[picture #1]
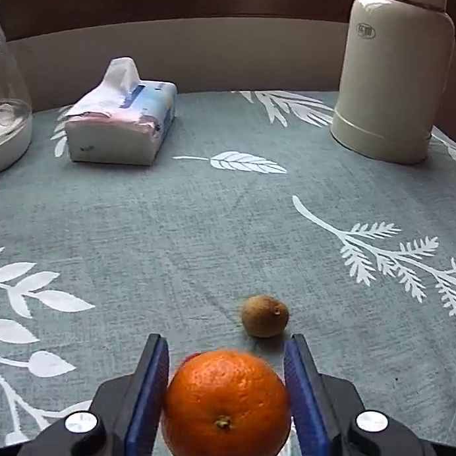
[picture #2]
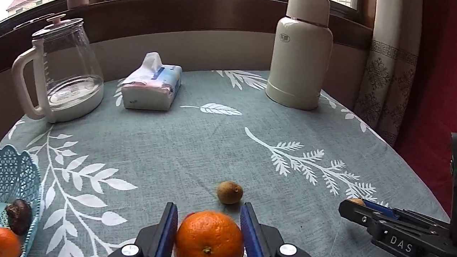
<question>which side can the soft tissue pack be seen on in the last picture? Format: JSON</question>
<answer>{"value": "left"}</answer>
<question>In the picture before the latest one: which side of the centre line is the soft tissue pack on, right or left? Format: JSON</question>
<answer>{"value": "left"}</answer>
